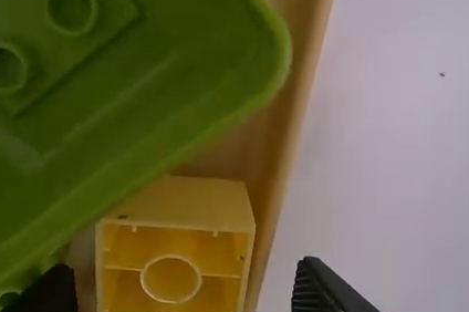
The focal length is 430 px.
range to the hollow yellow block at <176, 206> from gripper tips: 1.8 cm
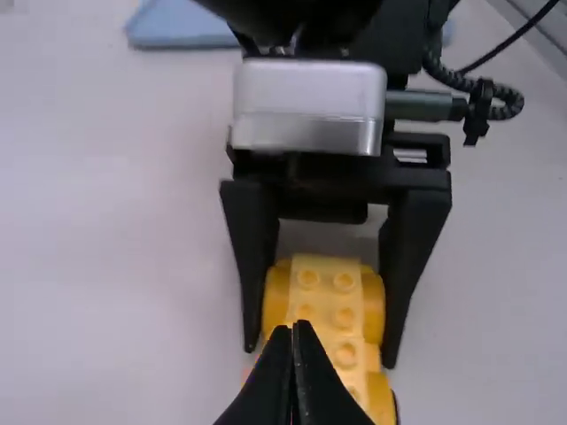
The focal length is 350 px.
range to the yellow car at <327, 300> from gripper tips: 5.3 cm
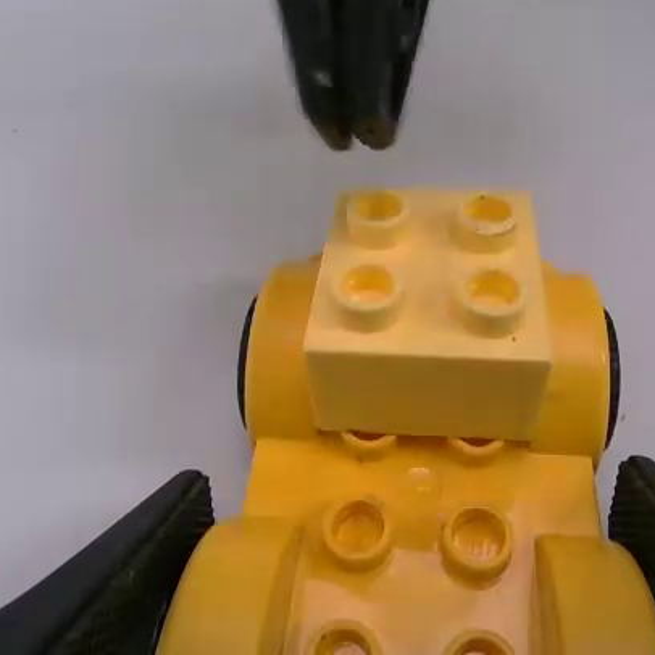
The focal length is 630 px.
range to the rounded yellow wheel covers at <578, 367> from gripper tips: 3.3 cm
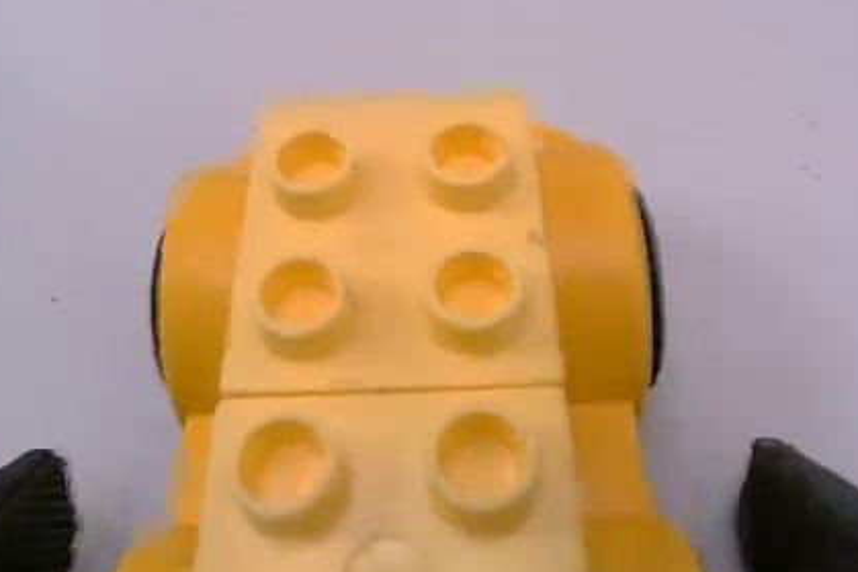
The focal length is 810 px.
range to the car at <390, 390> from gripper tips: 2.8 cm
